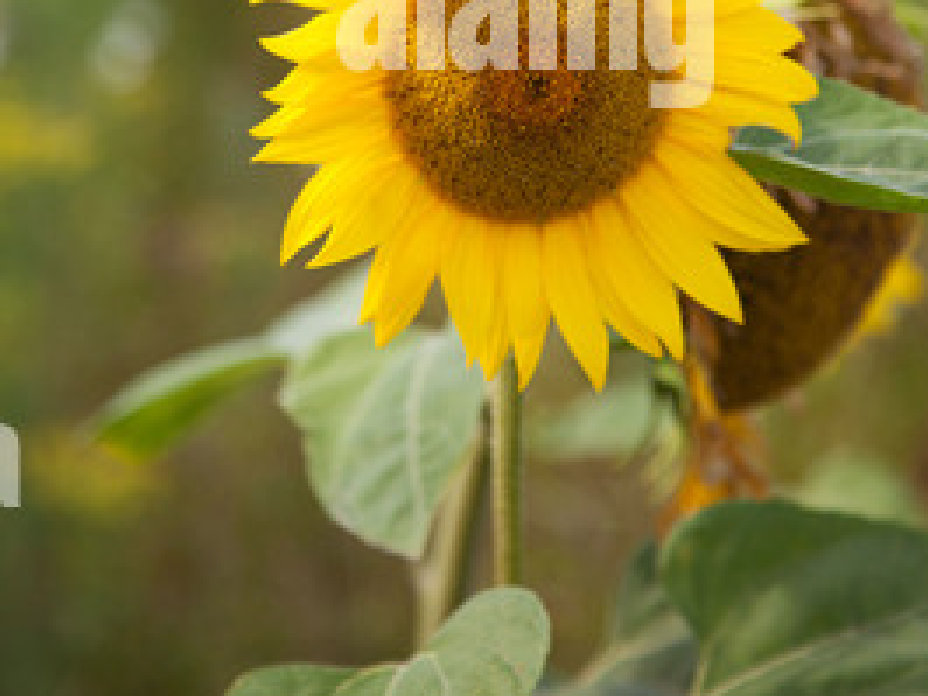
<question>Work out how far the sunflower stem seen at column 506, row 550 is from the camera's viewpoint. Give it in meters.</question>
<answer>roughly 0.784 m</answer>
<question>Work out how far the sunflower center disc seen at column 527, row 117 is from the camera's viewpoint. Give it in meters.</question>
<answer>roughly 0.699 m</answer>
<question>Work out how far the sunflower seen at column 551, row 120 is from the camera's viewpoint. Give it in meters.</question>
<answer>roughly 0.699 m</answer>
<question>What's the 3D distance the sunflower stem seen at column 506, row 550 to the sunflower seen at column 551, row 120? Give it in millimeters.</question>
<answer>roughly 158 mm</answer>
